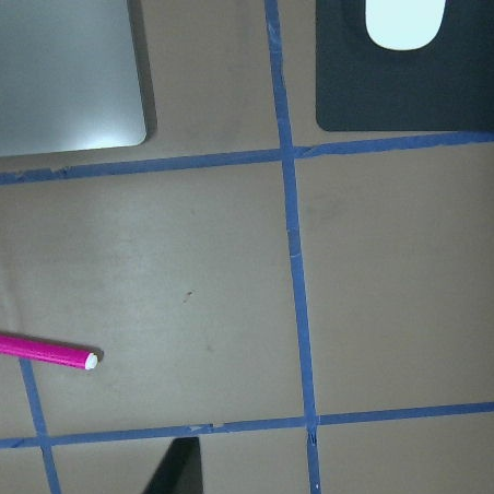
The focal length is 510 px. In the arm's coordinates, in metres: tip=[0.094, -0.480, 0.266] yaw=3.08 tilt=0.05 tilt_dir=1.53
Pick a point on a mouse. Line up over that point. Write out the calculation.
Mouse: pixel (398, 24)
Spot straight below the gripper: (329, 278)
Gap right in the picture ≈ 0.054 m
Gap up in the picture ≈ 0.195 m
Picture right, in the arm's axes = (cos(yaw), sin(yaw)) = (cos(3.08), sin(3.08)) = (-0.998, 0.062)
Picture up, in the arm's axes = (-sin(yaw), cos(yaw)) = (-0.062, -0.998)
Move = gap right × picture right + gap up × picture up = 0.054 × (-0.998, 0.062) + 0.195 × (-0.062, -0.998) = (-0.066, -0.191) m
New position = tip + move = (0.094, -0.480) + (-0.066, -0.191) = (0.028, -0.671) m
Length of the move = √((-0.066)² + (-0.191)²) = 0.202 m
Already lined up (within 0.02 m)? 0.202 ≥ 0.02, so no
